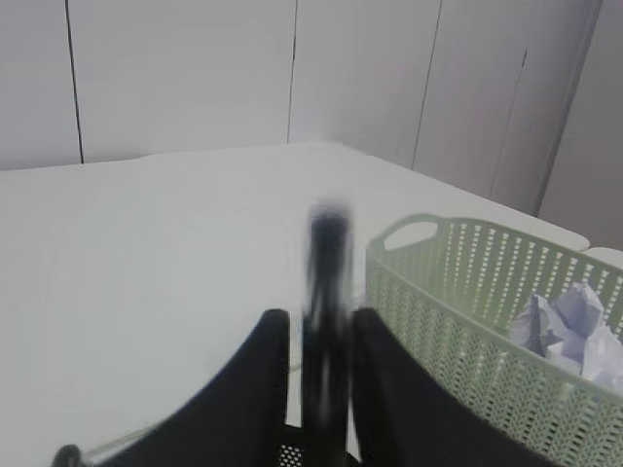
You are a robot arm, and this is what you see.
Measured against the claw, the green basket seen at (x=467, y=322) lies right.
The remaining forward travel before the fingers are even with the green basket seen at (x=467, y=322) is 13.4 cm.
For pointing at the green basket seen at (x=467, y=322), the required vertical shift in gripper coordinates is down.
